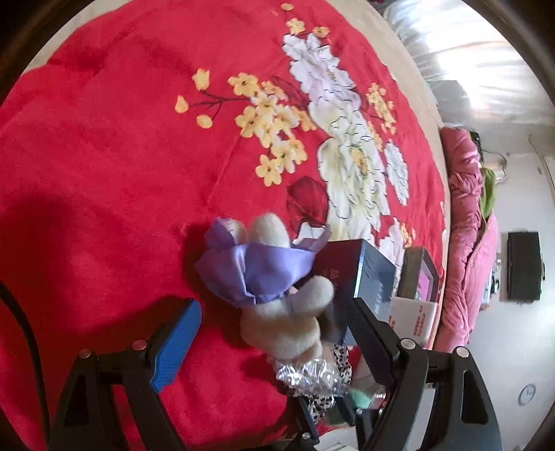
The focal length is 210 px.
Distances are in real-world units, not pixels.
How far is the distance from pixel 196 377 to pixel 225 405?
0.134ft

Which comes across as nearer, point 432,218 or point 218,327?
point 218,327

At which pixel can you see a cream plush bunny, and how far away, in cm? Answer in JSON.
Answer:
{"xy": [281, 322], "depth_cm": 11.5}

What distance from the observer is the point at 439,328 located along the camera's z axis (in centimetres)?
64.4

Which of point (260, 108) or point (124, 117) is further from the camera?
point (260, 108)

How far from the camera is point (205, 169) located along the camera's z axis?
0.12m

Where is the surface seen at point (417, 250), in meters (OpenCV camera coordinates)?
(0.248, 0.014, 0.312)

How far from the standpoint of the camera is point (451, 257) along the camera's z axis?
69.5cm

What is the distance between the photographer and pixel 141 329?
99mm

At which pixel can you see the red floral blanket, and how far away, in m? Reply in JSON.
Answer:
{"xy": [121, 173], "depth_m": 0.089}

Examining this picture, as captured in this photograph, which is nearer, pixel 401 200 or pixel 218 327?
pixel 218 327

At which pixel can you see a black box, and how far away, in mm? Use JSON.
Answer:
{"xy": [367, 273], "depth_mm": 139}

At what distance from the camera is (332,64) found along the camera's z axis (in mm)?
221

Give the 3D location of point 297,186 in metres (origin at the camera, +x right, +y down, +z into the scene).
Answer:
(0.018, -0.047, 0.173)

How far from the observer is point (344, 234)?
0.691ft

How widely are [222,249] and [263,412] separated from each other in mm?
162

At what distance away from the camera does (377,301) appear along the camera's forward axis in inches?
5.83

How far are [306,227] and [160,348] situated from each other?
143 mm

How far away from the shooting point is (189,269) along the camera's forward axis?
12.0 centimetres

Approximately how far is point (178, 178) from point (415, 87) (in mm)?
1041
